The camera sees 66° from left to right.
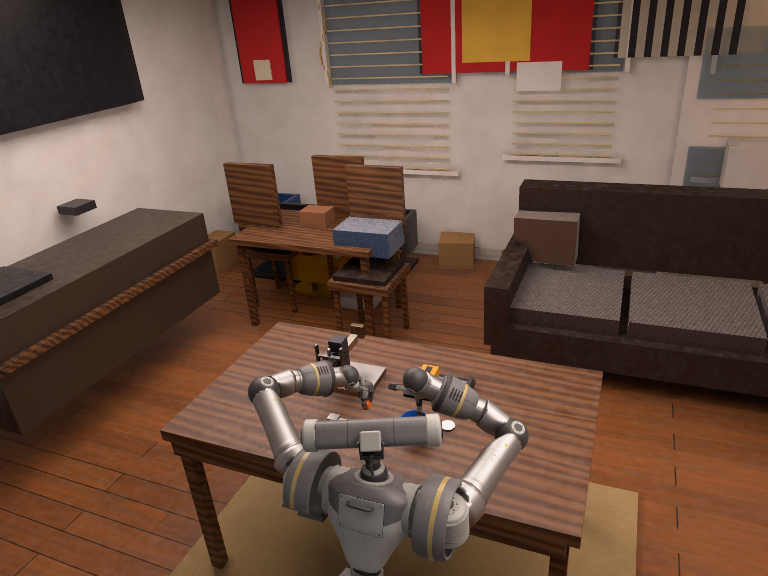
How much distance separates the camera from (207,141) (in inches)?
223.59

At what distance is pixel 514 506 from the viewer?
1.87 m

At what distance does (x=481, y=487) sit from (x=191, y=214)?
3418mm

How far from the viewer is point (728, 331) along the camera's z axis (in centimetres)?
327.6

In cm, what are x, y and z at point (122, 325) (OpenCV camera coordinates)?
(-164.9, 23.6, 370.6)

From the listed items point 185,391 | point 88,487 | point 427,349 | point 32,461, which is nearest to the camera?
point 427,349

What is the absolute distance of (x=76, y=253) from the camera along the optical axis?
12.215ft

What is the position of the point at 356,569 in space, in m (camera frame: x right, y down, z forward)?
(-0.070, 0.718, 1.499)

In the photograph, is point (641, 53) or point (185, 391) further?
point (641, 53)

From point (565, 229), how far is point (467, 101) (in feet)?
5.55

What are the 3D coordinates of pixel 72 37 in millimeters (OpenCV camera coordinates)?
(-2155, -1733, 4066)

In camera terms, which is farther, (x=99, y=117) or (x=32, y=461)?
(x=99, y=117)

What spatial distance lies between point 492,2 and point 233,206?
2.57 meters

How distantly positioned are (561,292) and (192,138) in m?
3.66

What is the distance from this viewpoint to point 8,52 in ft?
12.04

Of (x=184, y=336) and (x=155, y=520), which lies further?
(x=184, y=336)

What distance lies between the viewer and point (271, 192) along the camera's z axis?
441.4cm

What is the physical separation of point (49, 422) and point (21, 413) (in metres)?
0.73

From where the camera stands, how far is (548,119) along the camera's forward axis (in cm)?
484.6

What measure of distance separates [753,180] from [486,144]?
2.04m

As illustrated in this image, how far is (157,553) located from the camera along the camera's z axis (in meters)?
2.81

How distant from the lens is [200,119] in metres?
5.55

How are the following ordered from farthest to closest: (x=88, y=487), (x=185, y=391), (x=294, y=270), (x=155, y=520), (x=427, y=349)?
(x=294, y=270) → (x=185, y=391) → (x=88, y=487) → (x=155, y=520) → (x=427, y=349)
